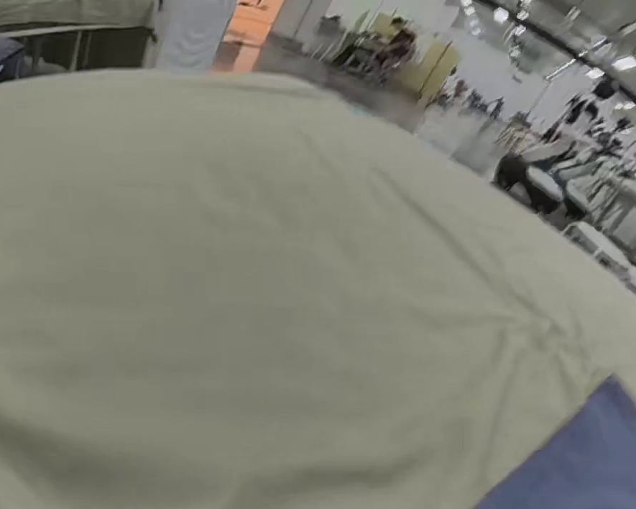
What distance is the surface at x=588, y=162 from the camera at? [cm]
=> Around 430.2 centimetres
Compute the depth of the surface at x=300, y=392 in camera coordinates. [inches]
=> Around 8.4 inches
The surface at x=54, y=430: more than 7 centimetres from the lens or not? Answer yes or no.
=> Yes
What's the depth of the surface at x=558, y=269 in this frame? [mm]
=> Around 639 millimetres
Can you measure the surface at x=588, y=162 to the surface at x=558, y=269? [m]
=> Around 4.804 metres
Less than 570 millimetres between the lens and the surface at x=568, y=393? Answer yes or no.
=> Yes
